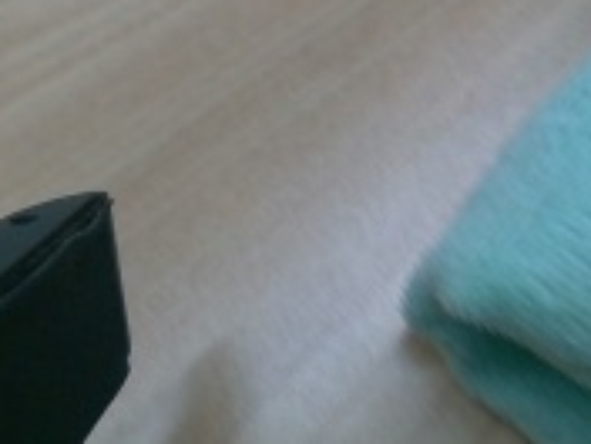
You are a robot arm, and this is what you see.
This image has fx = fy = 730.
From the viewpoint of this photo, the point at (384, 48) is 5.8 in away.
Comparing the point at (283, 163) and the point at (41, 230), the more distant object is the point at (283, 163).
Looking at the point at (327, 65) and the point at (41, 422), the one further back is the point at (327, 65).
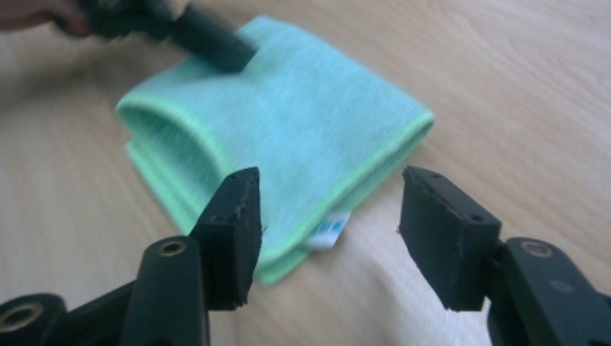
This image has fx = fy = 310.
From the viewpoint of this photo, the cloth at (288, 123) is 6.4 in away.
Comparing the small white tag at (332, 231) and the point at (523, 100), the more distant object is the point at (523, 100).
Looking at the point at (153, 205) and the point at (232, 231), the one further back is the point at (153, 205).
